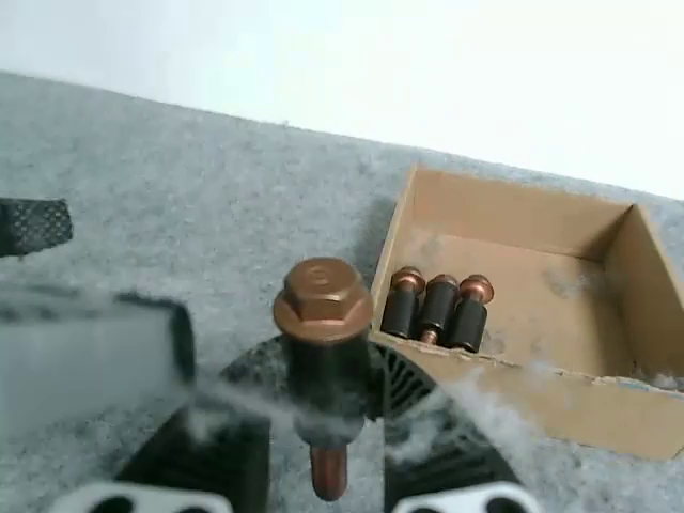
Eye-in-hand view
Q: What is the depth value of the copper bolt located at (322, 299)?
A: It's roughly 9.5 centimetres from the lens.
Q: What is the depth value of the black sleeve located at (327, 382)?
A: It's roughly 10.4 centimetres from the lens.
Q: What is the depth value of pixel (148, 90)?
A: It's roughly 52.5 centimetres from the lens.
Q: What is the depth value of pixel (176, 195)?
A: It's roughly 38.0 centimetres from the lens.
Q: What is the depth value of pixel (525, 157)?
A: It's roughly 47.0 centimetres from the lens.
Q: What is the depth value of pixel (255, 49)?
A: It's roughly 46.7 centimetres from the lens.
